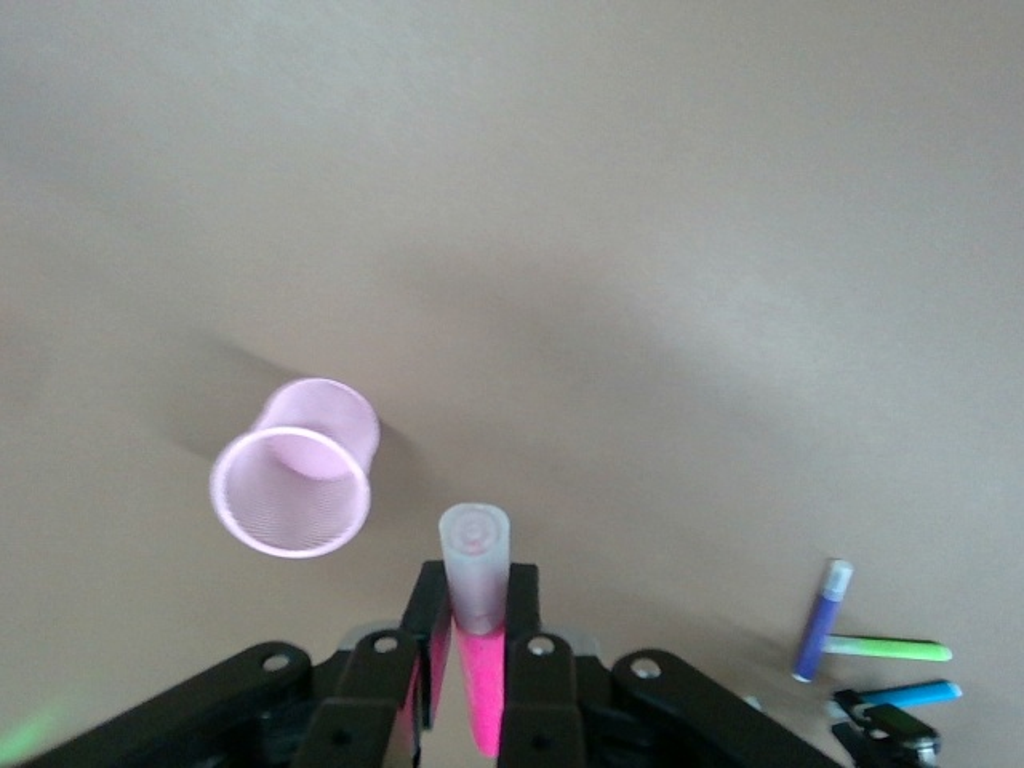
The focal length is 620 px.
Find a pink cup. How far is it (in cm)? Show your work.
Location: (290, 487)
Opposite edges: (244, 542), (368, 404)
Size in the image = sqrt((368 - 244)^2 + (542 - 404)^2) = 186 px
Actual size ≈ 12.5 cm
Distance from the camera = focal length * actual size / size in the image = 620 * 12.5 / 186 = 41.7 cm
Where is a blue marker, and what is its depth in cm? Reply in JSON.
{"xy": [837, 580], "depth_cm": 55.2}
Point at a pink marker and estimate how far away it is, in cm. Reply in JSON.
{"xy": [474, 528], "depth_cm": 13.5}
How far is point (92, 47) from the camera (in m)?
0.364
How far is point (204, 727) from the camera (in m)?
0.094
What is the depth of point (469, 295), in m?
0.437
